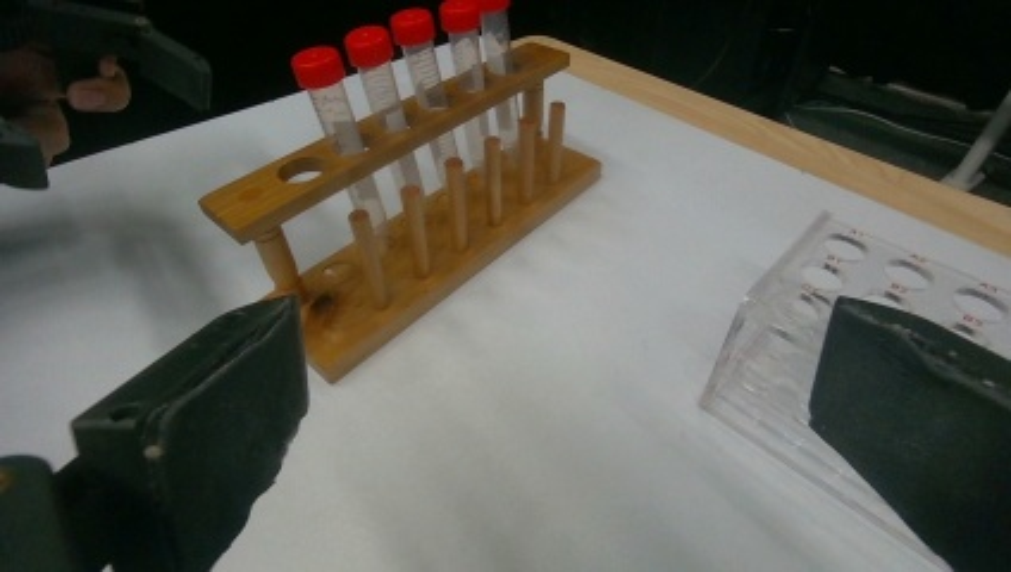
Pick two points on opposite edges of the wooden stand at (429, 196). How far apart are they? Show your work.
Physical size ≈ 10.2 cm
Endpoints: (375, 118), (480, 268)
Size in pixels = sqrt((480 - 375)^2 + (268 - 118)^2) = 183 px
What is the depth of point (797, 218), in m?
0.34
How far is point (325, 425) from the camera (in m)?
0.24
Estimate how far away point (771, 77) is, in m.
1.53
